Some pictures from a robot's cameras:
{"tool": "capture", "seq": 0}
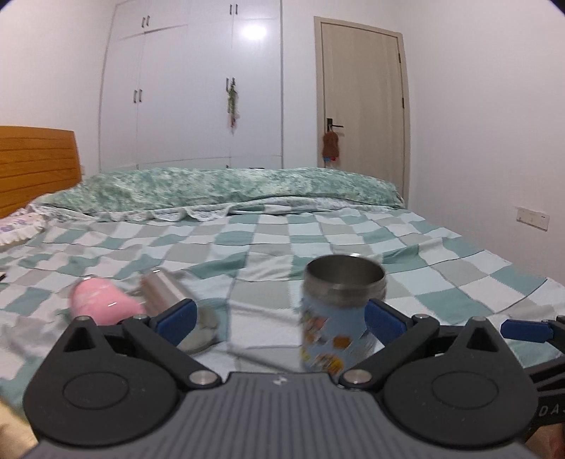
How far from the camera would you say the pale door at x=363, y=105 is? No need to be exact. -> 2.04m
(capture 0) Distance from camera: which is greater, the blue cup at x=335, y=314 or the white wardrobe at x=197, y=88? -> the white wardrobe
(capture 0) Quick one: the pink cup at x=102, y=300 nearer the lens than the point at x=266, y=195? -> yes
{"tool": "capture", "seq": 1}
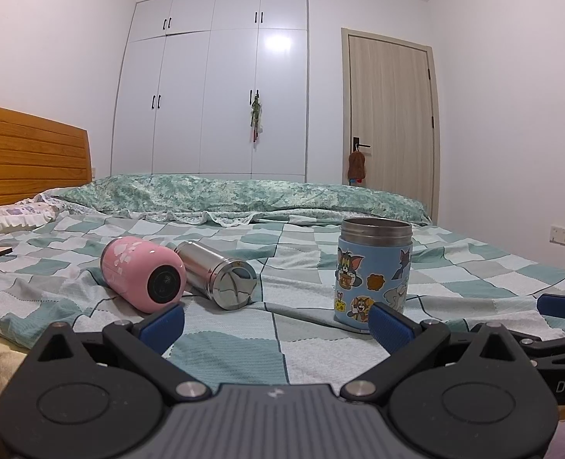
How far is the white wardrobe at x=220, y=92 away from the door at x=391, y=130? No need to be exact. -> 1.43m
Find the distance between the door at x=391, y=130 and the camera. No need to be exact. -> 2.20m
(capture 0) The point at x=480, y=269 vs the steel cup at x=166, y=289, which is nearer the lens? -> the steel cup at x=166, y=289
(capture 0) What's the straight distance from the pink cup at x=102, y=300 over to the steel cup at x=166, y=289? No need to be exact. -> 0.09m
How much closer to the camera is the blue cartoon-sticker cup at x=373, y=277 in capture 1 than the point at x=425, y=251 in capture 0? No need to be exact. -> 0.28m
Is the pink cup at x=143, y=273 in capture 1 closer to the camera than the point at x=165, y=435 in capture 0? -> no
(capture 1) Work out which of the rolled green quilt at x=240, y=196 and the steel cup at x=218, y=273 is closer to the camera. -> the steel cup
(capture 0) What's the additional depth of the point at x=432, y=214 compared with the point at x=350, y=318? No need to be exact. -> 1.77m
